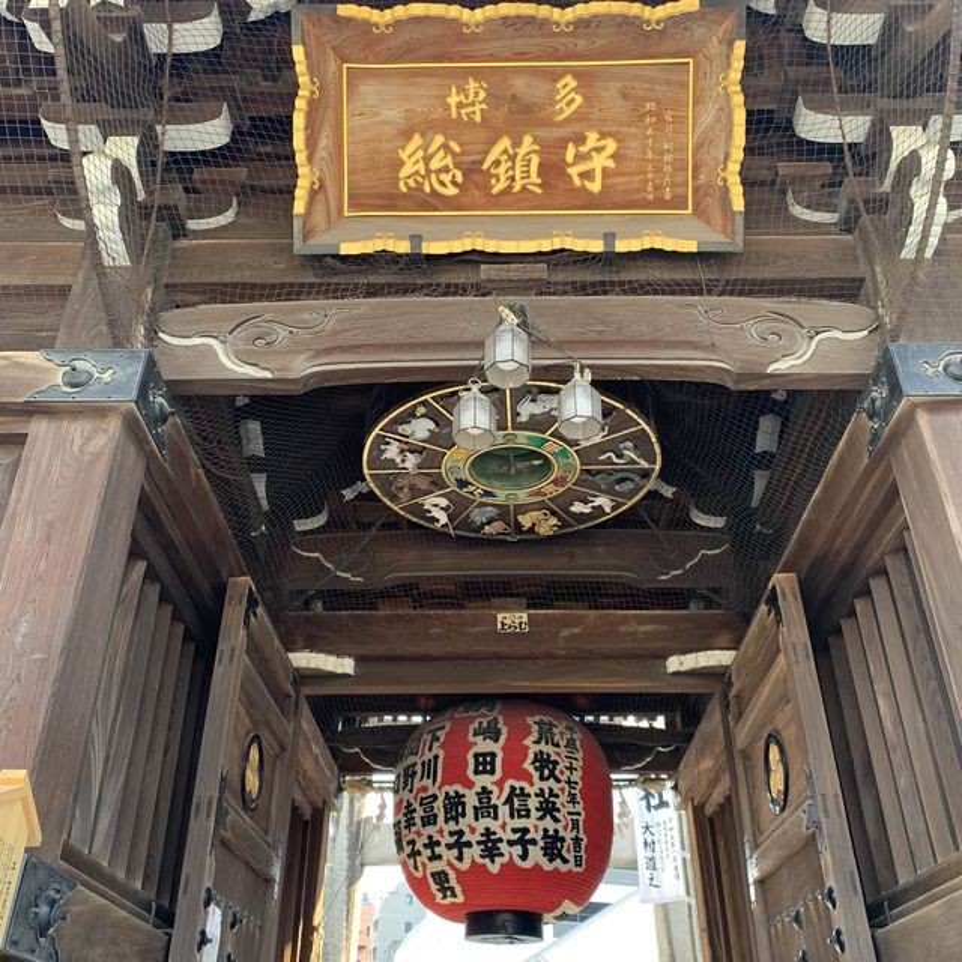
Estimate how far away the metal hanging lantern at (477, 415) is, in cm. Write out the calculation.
Opposite edges: (474, 379), (474, 451)
True size ≈ 29.0 cm
Size in the image = 451 - 379 = 72 px
Focal length ≈ 940 px
Distance from the camera = focal length · true size / size in the image = 940 · 29.0 / 72 = 378.6 cm
